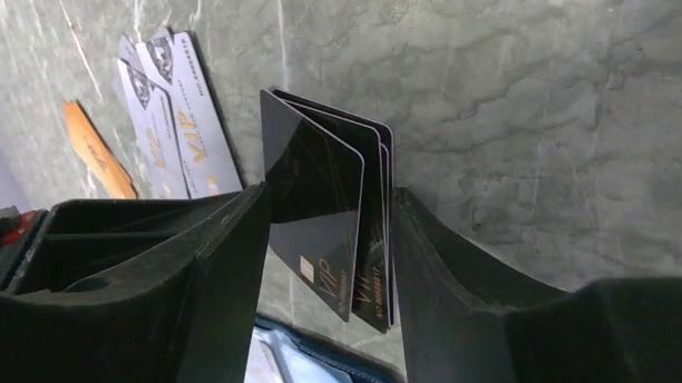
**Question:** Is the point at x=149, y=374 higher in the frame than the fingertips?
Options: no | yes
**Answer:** no

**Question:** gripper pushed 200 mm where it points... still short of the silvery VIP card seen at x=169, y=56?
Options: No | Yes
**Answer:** No

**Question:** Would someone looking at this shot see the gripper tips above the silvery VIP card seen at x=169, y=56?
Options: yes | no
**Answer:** no

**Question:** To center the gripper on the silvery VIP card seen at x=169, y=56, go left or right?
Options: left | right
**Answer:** left

